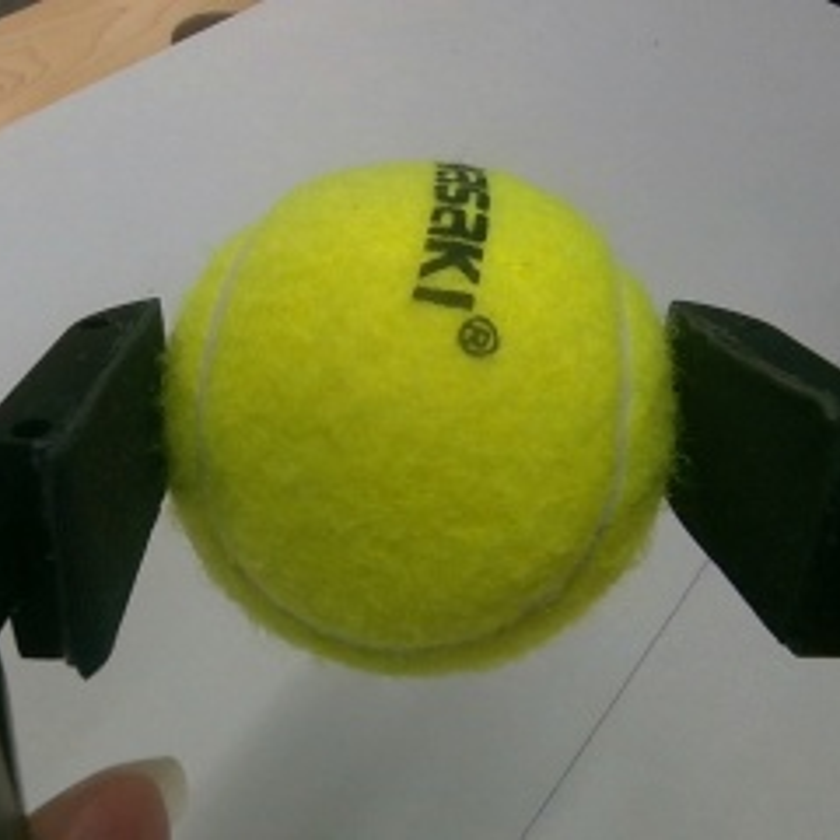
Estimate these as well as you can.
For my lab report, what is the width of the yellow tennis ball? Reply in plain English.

The yellow tennis ball: about 6.6 centimetres.

